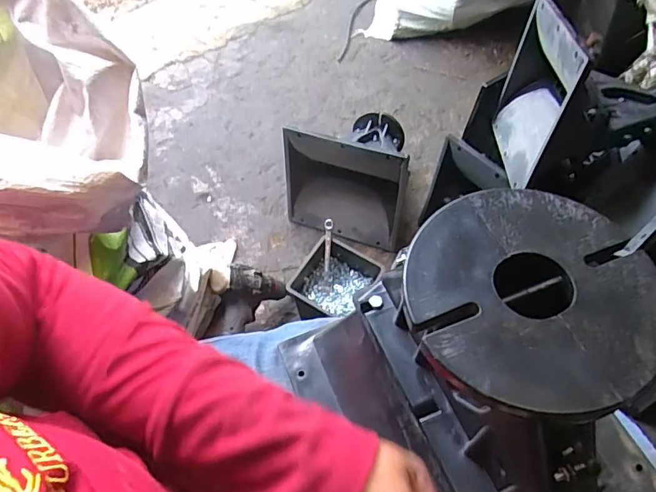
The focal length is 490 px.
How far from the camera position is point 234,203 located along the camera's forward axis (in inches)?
43.06

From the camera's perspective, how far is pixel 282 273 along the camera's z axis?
3.269 ft

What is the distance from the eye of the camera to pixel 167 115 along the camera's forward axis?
126.5cm

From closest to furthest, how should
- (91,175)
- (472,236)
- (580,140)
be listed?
(472,236), (91,175), (580,140)

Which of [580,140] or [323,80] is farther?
[323,80]

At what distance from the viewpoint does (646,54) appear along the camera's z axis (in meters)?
1.054

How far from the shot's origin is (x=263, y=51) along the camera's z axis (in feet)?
4.511

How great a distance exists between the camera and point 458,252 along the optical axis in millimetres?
244

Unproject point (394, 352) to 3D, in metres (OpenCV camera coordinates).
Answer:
(0.050, 0.080, 0.369)

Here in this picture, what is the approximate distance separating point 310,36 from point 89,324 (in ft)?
4.133

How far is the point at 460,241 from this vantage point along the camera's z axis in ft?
0.815

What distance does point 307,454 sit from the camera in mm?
279

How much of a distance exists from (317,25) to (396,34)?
22.8cm

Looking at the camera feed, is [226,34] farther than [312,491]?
Yes

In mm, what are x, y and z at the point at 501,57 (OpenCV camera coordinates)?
(470, -509, 1331)

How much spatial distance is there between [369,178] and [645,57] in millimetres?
668

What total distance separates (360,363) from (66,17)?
0.425 meters

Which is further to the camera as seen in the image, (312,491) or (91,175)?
(91,175)

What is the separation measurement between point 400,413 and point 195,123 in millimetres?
1044

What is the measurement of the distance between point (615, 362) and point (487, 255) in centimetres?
7.0

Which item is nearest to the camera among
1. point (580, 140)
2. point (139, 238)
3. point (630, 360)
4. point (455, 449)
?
point (630, 360)

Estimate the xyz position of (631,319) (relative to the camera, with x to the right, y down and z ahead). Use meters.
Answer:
(0.135, 0.033, 0.219)

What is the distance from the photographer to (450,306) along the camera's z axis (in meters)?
0.226
